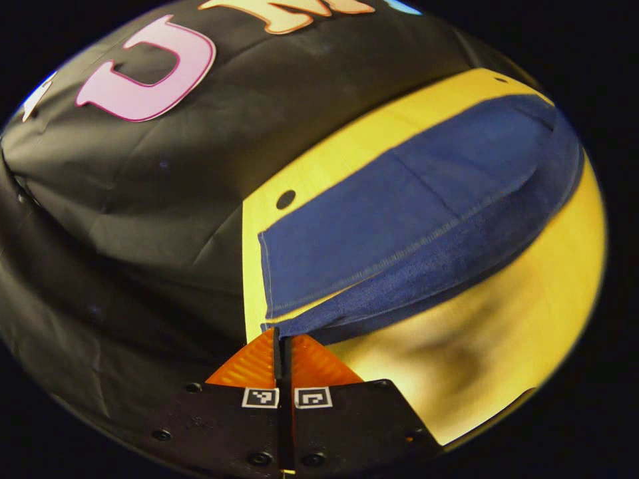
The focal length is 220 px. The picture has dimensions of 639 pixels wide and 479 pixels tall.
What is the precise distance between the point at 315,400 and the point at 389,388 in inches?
1.20

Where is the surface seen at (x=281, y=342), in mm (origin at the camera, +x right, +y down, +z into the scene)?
(-21, 72, 114)

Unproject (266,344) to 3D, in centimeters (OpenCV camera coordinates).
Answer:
(-2.9, 7.0, 10.8)

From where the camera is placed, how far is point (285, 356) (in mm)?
96

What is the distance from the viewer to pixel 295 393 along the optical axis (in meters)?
0.06

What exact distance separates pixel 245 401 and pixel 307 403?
23mm

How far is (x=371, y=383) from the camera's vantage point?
68 millimetres

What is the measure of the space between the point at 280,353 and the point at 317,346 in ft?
0.07

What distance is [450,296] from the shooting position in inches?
7.66

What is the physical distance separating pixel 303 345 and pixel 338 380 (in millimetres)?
39

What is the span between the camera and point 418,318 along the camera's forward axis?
0.678 feet

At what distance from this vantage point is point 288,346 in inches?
4.26

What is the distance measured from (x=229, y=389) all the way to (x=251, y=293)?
38.7cm

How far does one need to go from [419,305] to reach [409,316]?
0.062ft

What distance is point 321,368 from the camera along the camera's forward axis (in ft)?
0.28

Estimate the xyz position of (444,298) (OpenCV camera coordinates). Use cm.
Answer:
(14.0, 7.1, 19.7)

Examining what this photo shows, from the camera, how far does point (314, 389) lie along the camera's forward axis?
6.5cm

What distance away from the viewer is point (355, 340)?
0.778 ft
